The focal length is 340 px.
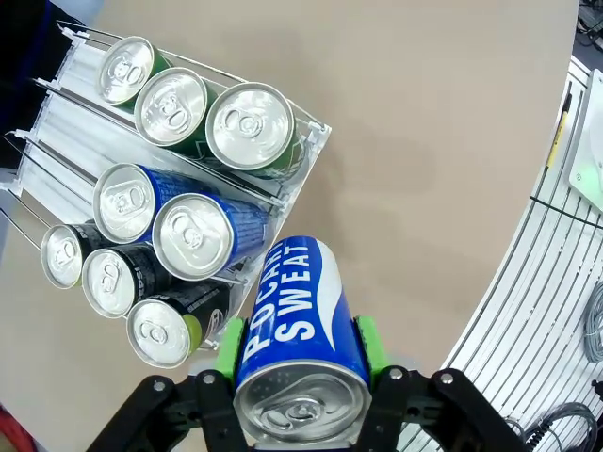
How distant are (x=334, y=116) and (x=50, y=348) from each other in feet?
1.598

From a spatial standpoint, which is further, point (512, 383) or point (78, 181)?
point (512, 383)

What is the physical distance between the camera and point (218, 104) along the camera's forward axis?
187mm

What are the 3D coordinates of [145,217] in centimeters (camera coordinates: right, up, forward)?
(-9.7, 0.7, 19.5)

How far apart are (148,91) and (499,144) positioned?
330mm

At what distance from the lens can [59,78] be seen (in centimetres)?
34.1

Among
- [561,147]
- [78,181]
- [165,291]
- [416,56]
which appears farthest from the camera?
[561,147]

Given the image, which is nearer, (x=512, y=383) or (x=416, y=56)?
(x=416, y=56)

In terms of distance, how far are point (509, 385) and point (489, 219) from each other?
337 millimetres

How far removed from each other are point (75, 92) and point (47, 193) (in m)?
0.135

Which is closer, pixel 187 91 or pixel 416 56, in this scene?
pixel 187 91

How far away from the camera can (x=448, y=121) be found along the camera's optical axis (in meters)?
0.312

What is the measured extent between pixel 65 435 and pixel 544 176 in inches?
34.36

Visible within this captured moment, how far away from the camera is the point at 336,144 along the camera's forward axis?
0.322m

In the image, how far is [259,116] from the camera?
187 mm

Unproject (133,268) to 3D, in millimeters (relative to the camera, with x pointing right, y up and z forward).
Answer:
(-119, -28, 217)

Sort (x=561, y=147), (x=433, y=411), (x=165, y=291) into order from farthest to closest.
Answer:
(x=561, y=147)
(x=165, y=291)
(x=433, y=411)

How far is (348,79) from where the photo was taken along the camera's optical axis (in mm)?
318

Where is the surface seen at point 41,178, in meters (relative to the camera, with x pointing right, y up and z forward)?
(-0.344, 0.066, 0.349)

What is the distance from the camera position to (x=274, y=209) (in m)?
0.324

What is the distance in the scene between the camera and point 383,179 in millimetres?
321

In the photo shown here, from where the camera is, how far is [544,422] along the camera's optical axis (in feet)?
1.424
